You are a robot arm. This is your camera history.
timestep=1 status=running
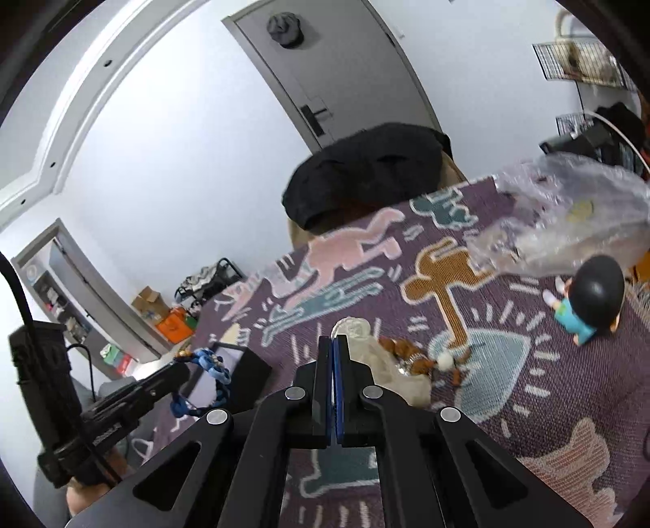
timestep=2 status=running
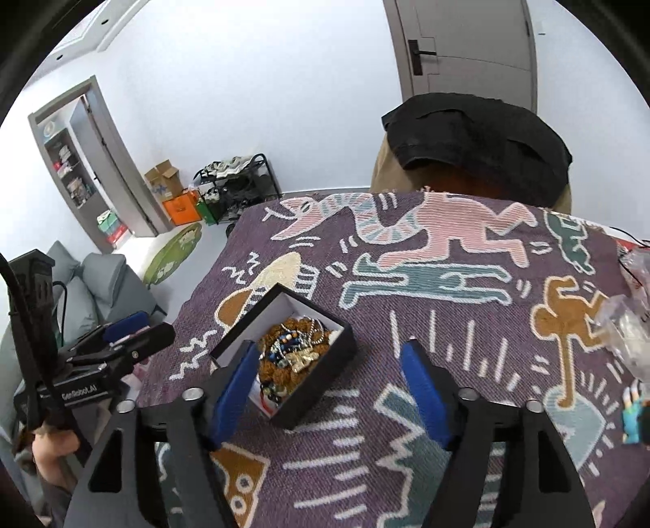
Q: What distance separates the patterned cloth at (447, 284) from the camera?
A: 0.29 m
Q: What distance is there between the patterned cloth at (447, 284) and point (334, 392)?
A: 0.19 m
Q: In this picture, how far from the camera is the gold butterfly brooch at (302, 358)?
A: 0.23 m
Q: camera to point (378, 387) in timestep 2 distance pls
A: 0.23 m
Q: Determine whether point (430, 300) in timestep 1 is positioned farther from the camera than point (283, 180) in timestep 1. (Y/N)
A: N
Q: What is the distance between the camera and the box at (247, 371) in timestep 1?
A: 0.31 m
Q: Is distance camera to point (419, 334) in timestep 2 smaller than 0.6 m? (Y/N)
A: Y
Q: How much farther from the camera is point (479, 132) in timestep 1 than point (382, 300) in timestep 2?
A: 0.63 m
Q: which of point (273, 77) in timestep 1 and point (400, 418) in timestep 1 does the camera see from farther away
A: Point (273, 77) in timestep 1
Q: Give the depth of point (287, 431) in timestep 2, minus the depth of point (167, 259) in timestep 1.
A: -1.71 m
